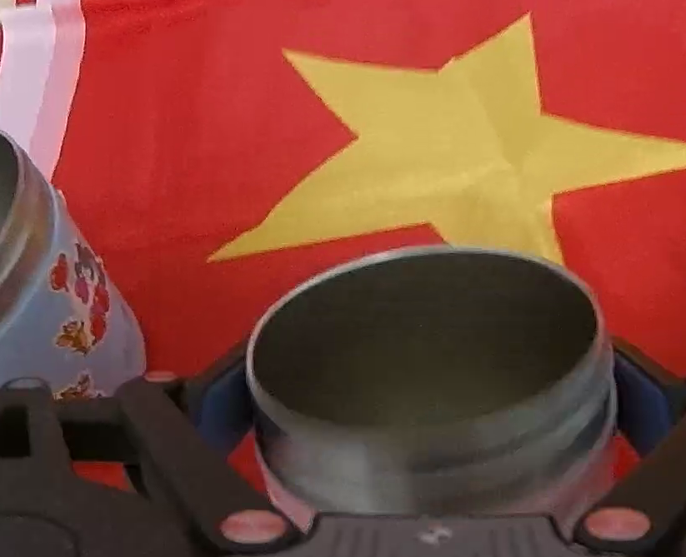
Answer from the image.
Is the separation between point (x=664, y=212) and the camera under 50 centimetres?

Yes

